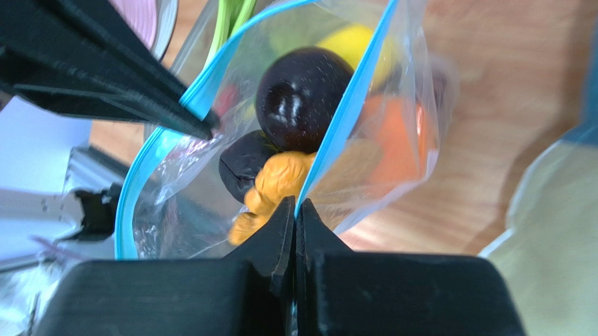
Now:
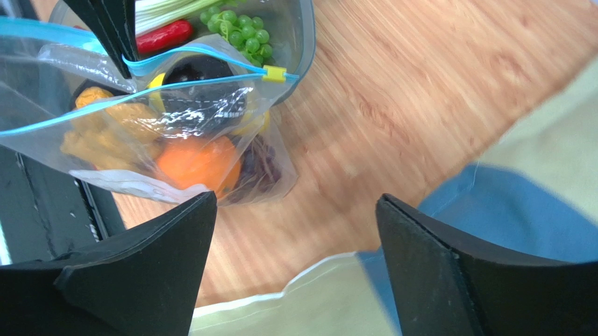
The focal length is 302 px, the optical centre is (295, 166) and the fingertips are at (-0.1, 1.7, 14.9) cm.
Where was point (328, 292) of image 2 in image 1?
[574, 198]
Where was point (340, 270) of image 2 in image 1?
[561, 169]
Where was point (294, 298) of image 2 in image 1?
[532, 227]
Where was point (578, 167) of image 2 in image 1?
out of view
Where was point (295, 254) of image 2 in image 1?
[481, 188]
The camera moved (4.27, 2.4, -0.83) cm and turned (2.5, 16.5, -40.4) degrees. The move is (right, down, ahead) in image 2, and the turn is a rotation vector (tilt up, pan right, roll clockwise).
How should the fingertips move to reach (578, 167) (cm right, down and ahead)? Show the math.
Match in image 1: out of view, so can't triangulate
Depth by eye: about 23.3 cm
Right of the camera: about 22.1 cm
Down from the camera: about 0.1 cm
From the fingertips = (right, down, depth) - fingertips = (22.1, 0.1, 23.3) - (-0.1, 1.7, 14.9) = (22.2, -1.6, 8.4) cm
Is that point where the fingertips would close? no
